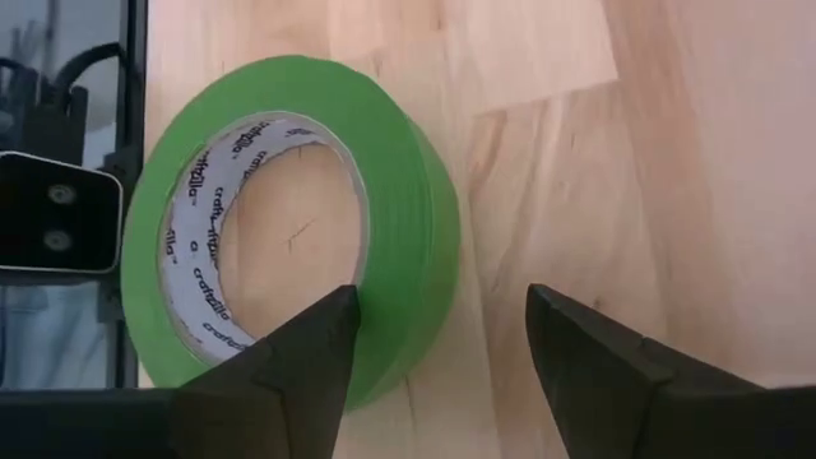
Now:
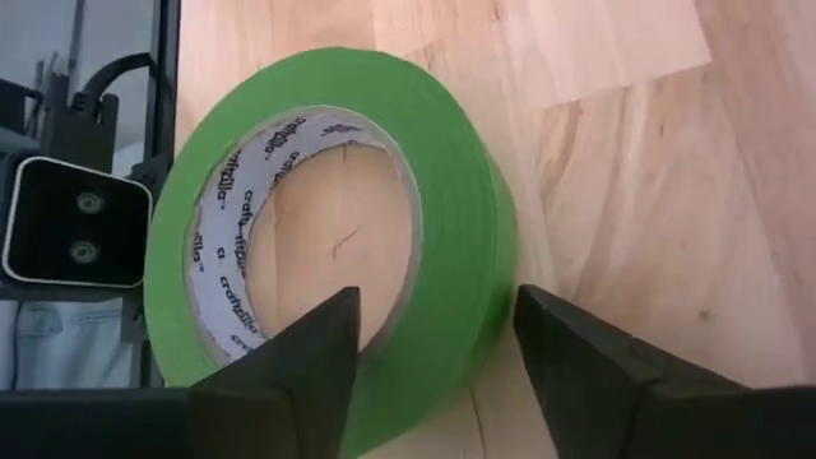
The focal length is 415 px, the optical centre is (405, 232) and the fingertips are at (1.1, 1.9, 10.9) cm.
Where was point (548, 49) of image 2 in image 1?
[481, 59]
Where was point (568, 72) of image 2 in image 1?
[497, 82]
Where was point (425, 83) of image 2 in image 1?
[374, 94]
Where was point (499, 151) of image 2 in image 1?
[435, 152]
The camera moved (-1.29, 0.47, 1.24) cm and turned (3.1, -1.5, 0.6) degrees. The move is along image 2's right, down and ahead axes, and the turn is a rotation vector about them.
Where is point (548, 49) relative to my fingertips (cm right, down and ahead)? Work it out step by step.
Match in image 1: (481, 59)
Lens distortion: small
With the camera's turn undone = (481, 59) rotated by (-3.1, 1.5, -0.6) degrees = (489, 83)
Disparity in x = 489 − 548 = -59 px
Pixels from centre = 489 − 405 = 84 px
Depth = (focal length × move right − pixels from centre × move ahead) / disparity = (415 × (-1.29) − 84 × 1.24) / (-59) = (-535.35 − 104.16) / (-59) = -639.51 / (-59) = 10.8 cm
Right of the camera = (x − centre x) × depth / focal length = (548 − 405) × 10.8 / 415 = 3.7 cm
Down from the camera = (y − centre y) × depth / focal length = (49 − 232) × 10.8 / 415 = -4.8 cm
Offset = (right, down, depth) − fingertips = (3.7, -4.8, 10.8) − (1.1, 1.9, 10.9) = (2.6, -6.7, -0.1) cm
If I closed now, would that point be between the fingertips? no
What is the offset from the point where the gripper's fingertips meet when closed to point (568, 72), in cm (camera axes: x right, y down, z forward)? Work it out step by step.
Match in image 1: (497, 82)
Lens distortion: small
With the camera's turn undone = (497, 82) rotated by (-3.1, 1.5, -0.6) degrees = (505, 105)
Disparity in x = 505 − 568 = -63 px
Pixels from centre = 505 − 405 = 100 px
Depth = (focal length × move right − pixels from centre × move ahead) / disparity = (415 × (-1.29) − 100 × 1.24) / (-63) = (-535.35 − 124) / (-63) = -659.35 / (-63) = 10.5 cm
Right of the camera = (x − centre x) × depth / focal length = (568 − 405) × 10.5 / 415 = 4.1 cm
Down from the camera = (y − centre y) × depth / focal length = (72 − 232) × 10.5 / 415 = -4.0 cm
Offset = (right, down, depth) − fingertips = (4.1, -4.0, 10.5) − (1.1, 1.9, 10.9) = (3.0, -5.9, -0.4) cm
If I closed now, would that point be between the fingertips? no
